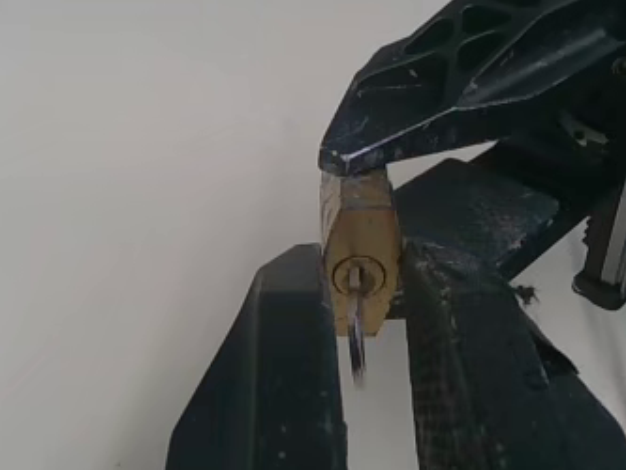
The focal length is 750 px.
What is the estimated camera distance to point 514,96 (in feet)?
0.368

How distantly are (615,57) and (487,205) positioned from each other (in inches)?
1.44

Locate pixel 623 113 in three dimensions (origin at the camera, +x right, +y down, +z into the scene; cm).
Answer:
(6.0, -2.4, 14.2)

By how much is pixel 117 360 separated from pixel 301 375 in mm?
206

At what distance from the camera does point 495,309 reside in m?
0.077

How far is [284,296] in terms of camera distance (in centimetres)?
8.4

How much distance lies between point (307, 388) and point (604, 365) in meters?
0.273

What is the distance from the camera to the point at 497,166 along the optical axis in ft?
0.526

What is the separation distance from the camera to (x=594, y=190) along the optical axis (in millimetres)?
152

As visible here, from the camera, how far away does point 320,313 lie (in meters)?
0.080

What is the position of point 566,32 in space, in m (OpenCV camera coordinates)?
(0.043, -0.034, 0.123)

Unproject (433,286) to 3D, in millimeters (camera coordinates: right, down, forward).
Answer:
(14, 6, 84)

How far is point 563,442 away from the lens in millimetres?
63

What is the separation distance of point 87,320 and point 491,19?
0.201 metres

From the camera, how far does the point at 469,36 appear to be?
113 millimetres

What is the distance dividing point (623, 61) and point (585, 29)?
12 millimetres

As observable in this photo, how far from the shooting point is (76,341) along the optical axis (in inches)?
10.39
